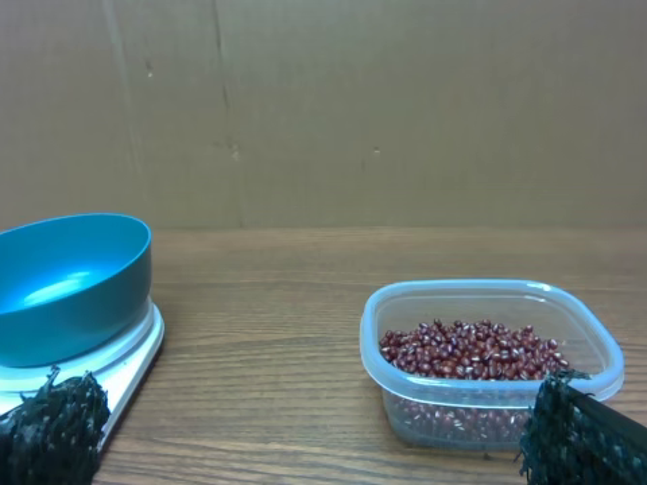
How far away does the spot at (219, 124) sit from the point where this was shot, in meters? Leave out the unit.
0.583
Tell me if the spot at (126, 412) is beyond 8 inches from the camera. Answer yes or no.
yes
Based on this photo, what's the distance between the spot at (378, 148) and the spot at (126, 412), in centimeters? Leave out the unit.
41.7
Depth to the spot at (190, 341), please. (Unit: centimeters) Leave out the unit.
41.1
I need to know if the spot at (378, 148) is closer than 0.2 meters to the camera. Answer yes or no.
no
